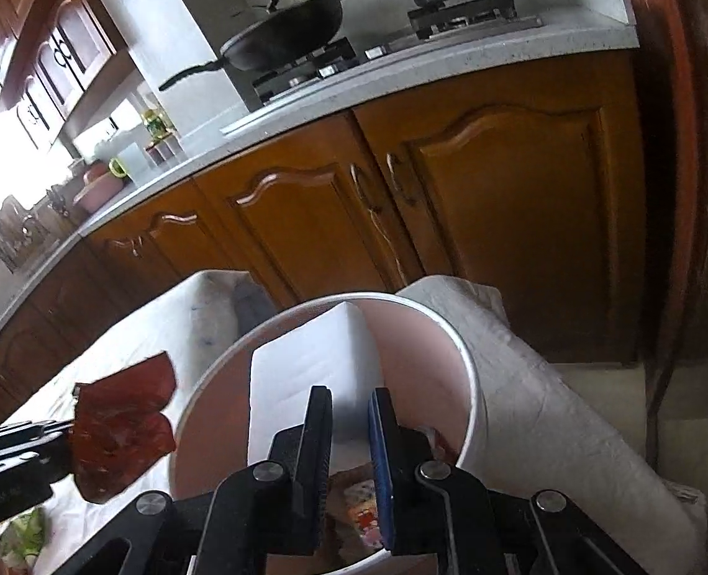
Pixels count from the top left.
Question: Check: the spot at pixel x=540, y=191 nearer than 80 cm to camera? Return JSON.
Answer: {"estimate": true}

Question: how much further back is the spot at pixel x=390, y=240 compared to the spot at pixel x=485, y=290
Answer in cm. Return JSON.
Answer: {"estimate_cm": 11.9}

Question: What is the true 3D distance from the spot at pixel x=536, y=233 to the spot at pixel x=208, y=201? Answer in cm. Return JSON.
Answer: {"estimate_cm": 73.9}

Question: Is the spot at pixel x=536, y=233 out past 150 cm from the camera? Return JSON.
Answer: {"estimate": false}

Question: Report the depth value at the spot at pixel x=63, y=495. Answer in cm. Return JSON.
Answer: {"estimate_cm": 27.2}

Question: Seen from the camera, which is farther off, the spot at pixel x=436, y=185 or the spot at pixel x=208, y=201? Return JSON.
Answer: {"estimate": "spot at pixel x=208, y=201"}

Question: So how far is the spot at pixel x=63, y=495 from the spot at pixel x=540, y=191? Answer in cm. Return JSON.
Answer: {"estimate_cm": 78.2}

Question: Checking: how far is the spot at pixel x=390, y=240 from the spot at pixel x=485, y=290? Answer in cm. Return JSON.
Answer: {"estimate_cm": 21.8}

